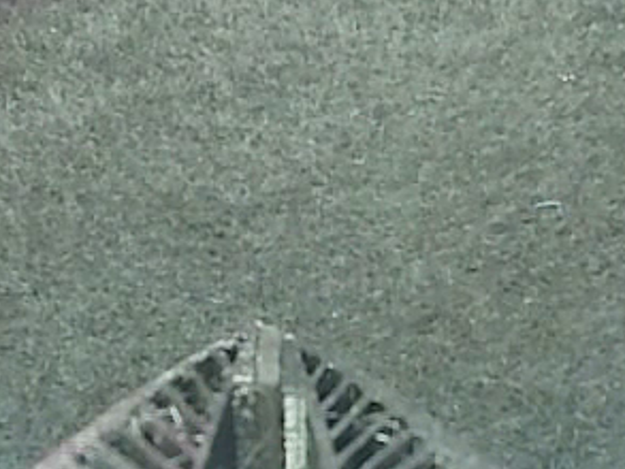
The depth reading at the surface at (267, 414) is 126 mm.
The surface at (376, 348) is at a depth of 147 mm.
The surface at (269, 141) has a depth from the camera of 153 mm.
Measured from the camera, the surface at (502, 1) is 151 mm away.
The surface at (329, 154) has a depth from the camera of 151 mm.
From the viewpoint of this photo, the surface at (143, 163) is 155 mm away.
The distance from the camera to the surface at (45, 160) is 157 mm.
